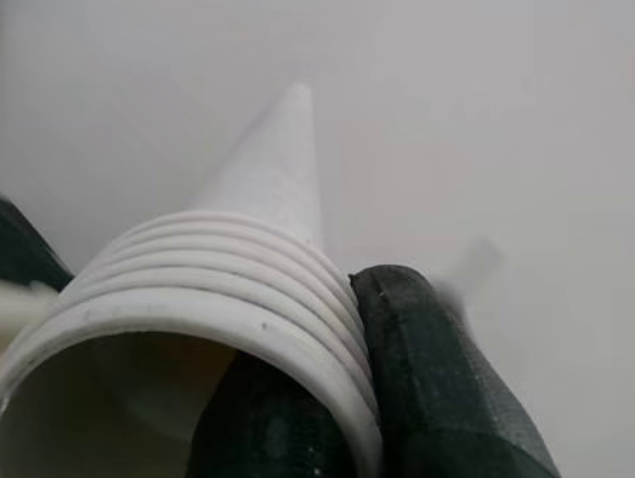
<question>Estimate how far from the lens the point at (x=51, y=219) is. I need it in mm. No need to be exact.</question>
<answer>Somewhere near 885 millimetres.</answer>
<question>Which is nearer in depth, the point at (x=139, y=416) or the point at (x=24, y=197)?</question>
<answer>It's the point at (x=139, y=416).</answer>
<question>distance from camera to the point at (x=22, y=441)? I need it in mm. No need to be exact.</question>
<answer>71 millimetres from the camera.</answer>
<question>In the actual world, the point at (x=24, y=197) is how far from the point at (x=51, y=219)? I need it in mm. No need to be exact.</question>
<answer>Roughly 64 millimetres.</answer>
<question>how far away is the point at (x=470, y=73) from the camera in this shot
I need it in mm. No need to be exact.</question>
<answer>The depth is 845 millimetres.</answer>
